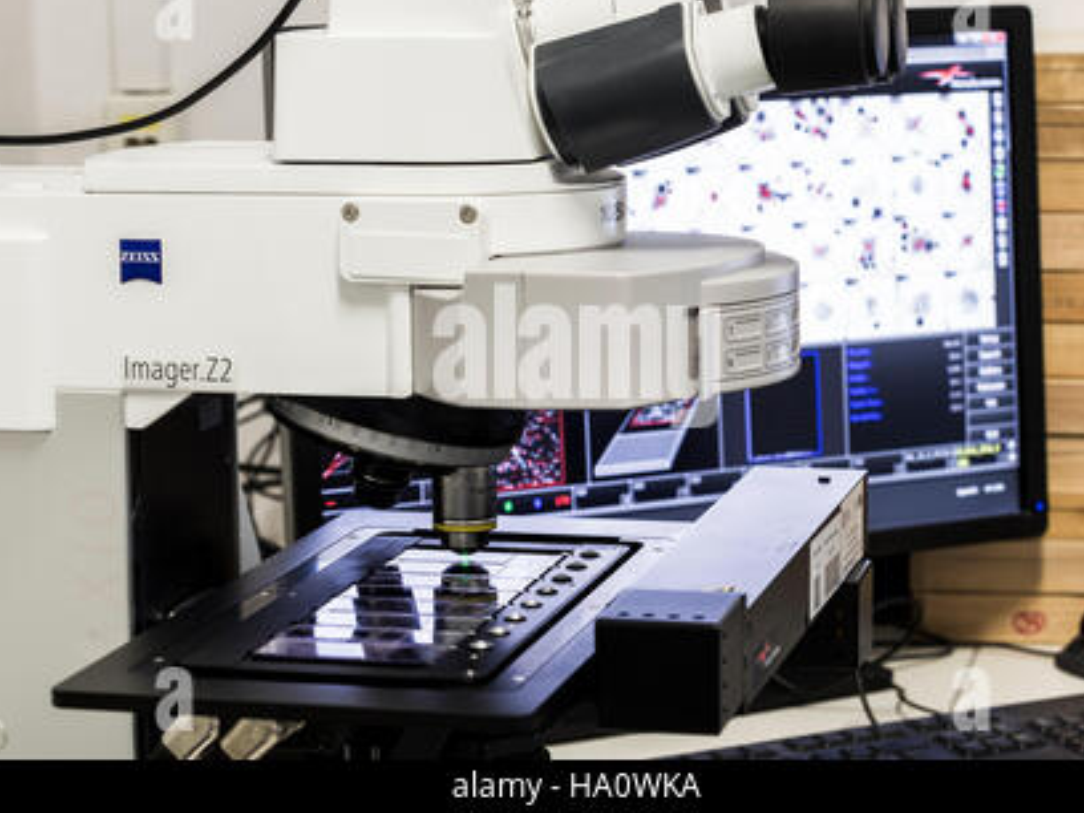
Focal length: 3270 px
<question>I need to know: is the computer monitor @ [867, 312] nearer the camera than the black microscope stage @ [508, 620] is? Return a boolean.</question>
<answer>False</answer>
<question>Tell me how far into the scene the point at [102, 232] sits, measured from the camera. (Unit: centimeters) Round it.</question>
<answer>152 centimeters</answer>
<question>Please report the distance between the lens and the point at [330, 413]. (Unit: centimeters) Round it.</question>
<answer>153 centimeters</answer>
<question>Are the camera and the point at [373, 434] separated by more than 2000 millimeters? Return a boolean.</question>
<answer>False</answer>
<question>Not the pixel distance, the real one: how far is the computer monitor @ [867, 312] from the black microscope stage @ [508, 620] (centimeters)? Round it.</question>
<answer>59 centimeters</answer>
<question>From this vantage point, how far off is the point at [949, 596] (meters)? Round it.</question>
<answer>2.20 meters</answer>
